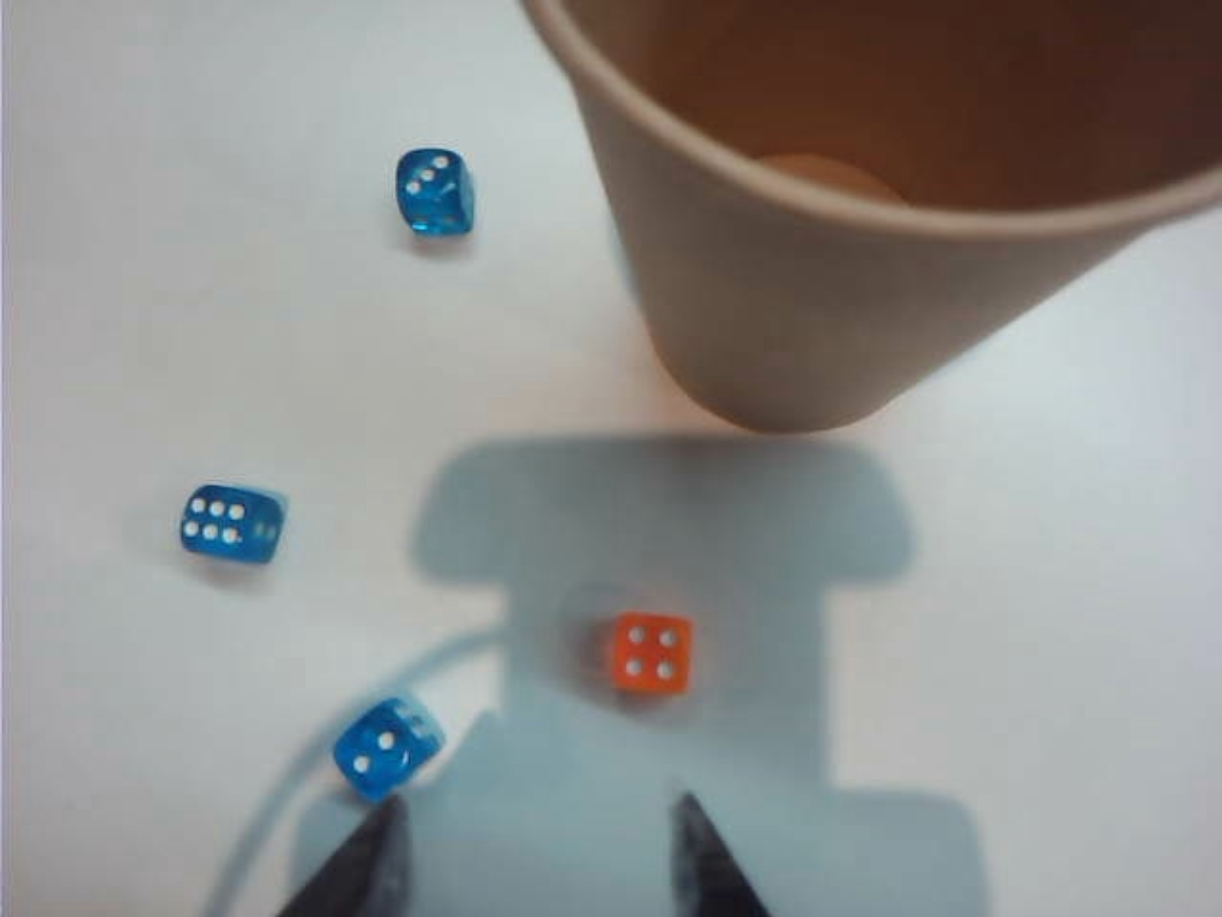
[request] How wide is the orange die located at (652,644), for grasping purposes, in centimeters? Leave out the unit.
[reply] 1.2
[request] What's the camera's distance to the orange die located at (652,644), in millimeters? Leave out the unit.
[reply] 134
